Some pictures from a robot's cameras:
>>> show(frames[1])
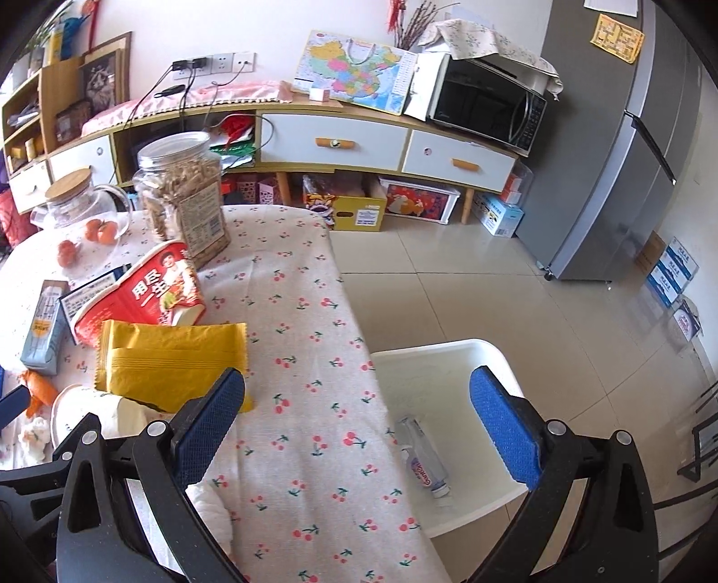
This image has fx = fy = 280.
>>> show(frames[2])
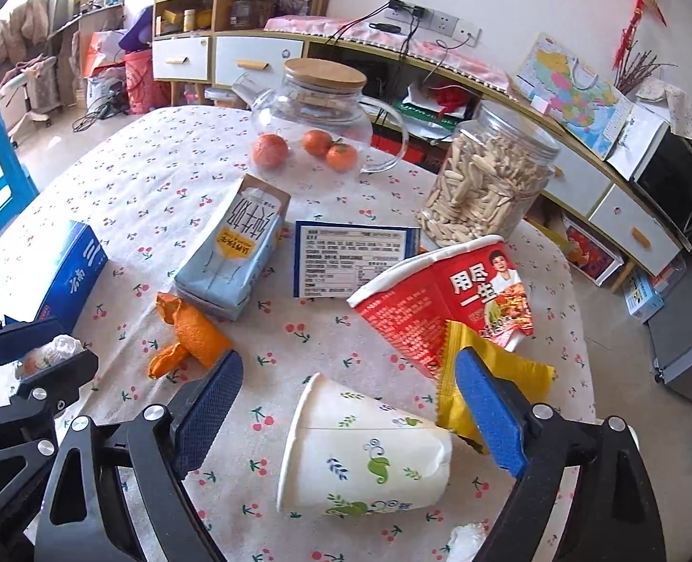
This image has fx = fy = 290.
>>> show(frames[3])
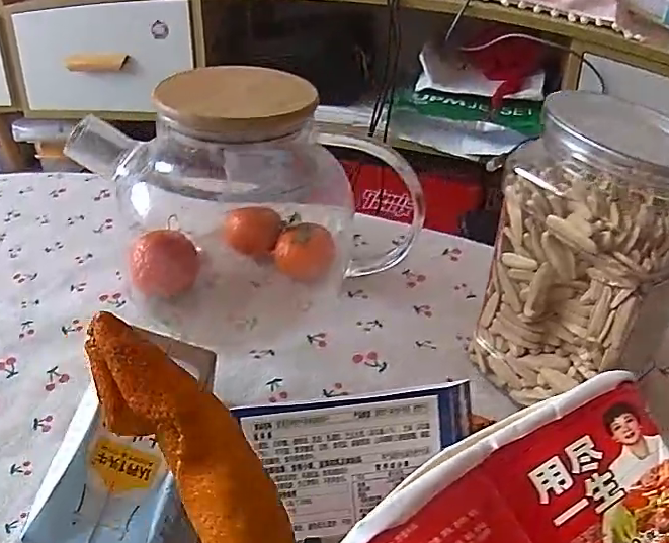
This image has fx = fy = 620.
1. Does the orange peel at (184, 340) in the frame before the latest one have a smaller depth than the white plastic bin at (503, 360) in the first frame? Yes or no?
Yes
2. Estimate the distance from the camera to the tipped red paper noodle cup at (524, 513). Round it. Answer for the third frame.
0.20 meters
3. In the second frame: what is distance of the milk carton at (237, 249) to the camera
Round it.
0.20 meters
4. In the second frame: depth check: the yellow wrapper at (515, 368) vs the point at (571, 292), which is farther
The point at (571, 292)
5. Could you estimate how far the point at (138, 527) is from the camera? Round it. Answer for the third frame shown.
0.21 meters
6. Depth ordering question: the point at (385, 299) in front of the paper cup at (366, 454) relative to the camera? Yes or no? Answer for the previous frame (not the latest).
No
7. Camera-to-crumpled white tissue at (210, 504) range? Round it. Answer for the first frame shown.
0.12 meters
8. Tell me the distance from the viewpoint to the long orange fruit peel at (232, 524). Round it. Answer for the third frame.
0.10 meters
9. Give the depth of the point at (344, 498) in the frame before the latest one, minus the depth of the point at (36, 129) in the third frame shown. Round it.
-0.99 meters
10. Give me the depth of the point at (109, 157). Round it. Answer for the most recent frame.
0.34 meters
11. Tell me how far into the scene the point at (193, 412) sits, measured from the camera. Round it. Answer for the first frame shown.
0.07 meters
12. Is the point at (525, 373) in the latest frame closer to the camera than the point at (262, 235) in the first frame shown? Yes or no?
Yes
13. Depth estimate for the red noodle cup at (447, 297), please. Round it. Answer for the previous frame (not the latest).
0.19 meters
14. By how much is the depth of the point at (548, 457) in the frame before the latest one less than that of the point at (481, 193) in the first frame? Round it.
1.15 meters
